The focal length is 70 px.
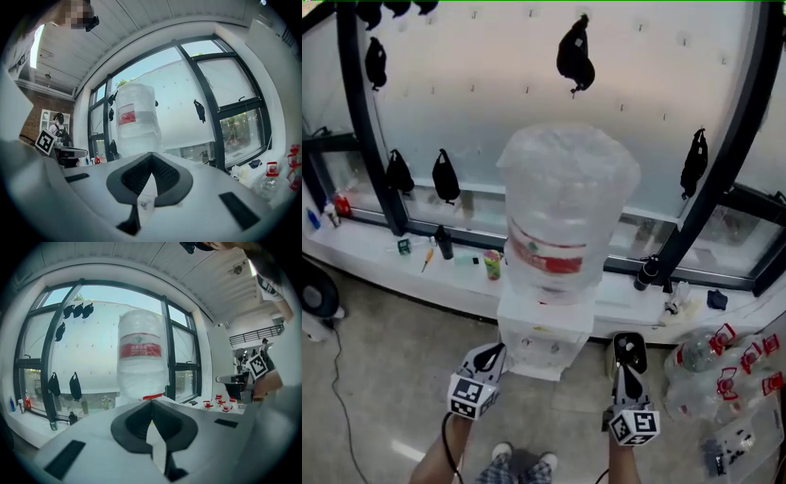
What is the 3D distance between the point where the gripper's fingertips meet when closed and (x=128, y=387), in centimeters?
20.2

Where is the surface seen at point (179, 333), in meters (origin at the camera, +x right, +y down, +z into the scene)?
(0.587, -0.606, 1.333)

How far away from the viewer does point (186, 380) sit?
1.35 meters

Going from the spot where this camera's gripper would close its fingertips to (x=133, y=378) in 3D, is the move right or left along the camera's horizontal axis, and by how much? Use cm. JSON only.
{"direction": "left", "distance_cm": 7.8}

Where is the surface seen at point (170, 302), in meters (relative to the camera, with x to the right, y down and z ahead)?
(0.498, -1.494, 1.399)

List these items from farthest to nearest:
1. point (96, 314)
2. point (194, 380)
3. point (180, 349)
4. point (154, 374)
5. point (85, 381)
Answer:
point (194, 380)
point (180, 349)
point (96, 314)
point (85, 381)
point (154, 374)

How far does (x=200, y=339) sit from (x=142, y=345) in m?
1.81

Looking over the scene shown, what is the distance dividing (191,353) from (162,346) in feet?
4.55

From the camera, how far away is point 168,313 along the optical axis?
120.3cm

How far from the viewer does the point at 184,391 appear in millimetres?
1307

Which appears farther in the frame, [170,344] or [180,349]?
[180,349]

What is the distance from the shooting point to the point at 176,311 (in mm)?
1496

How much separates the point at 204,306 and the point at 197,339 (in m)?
1.26

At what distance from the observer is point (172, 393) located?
103.8 centimetres

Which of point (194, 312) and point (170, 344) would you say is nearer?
point (170, 344)

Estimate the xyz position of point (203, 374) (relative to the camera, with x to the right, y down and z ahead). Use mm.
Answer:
(1203, 251, 1414)

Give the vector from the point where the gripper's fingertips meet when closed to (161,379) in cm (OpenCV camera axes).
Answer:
(4.2, 2.7, 22.6)

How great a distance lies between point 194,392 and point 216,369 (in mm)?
731

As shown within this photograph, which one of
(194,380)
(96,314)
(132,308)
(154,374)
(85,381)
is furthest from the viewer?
(194,380)

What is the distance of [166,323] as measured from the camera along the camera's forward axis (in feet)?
3.88

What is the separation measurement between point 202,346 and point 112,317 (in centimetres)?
188.9

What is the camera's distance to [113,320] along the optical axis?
85.1cm

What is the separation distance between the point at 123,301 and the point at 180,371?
1.61 meters

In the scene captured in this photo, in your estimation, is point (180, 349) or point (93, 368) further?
point (180, 349)

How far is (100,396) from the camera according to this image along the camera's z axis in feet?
2.33

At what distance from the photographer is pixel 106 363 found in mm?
773

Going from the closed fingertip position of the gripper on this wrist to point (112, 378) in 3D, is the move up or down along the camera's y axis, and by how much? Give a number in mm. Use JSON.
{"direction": "down", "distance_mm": 134}
